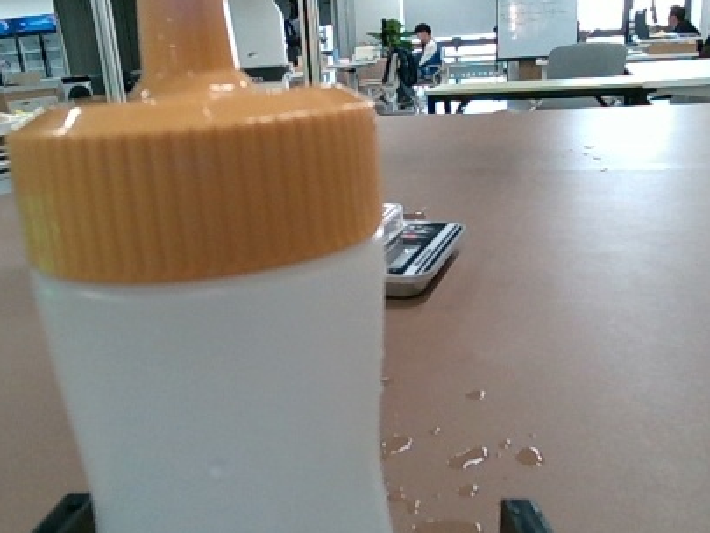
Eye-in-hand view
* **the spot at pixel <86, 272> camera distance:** 8.2 centimetres
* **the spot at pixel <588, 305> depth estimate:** 43.7 centimetres
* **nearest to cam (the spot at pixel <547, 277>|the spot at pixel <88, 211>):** the spot at pixel <88, 211>
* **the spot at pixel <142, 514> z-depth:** 9.4 centimetres
